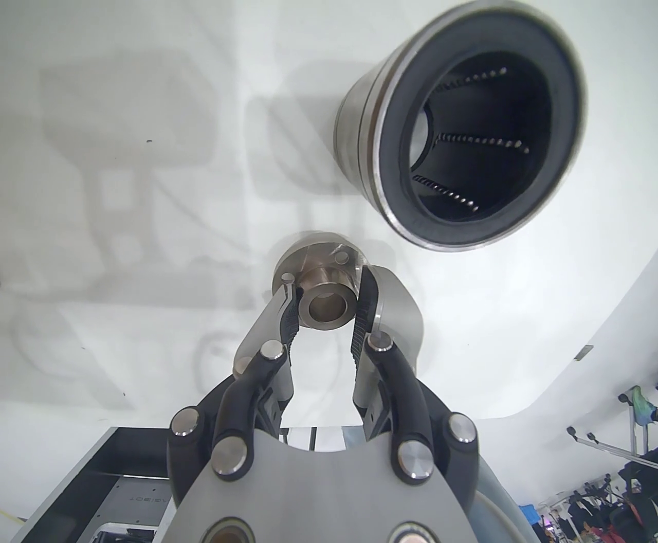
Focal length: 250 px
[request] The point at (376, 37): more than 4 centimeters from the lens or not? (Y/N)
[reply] Y.
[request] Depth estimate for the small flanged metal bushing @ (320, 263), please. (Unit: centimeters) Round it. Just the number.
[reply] 13
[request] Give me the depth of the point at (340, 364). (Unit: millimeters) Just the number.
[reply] 195
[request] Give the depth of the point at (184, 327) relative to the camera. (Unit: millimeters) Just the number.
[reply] 163
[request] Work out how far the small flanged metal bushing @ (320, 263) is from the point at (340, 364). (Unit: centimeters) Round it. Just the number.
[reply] 10
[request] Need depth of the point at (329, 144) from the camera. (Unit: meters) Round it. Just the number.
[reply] 0.11
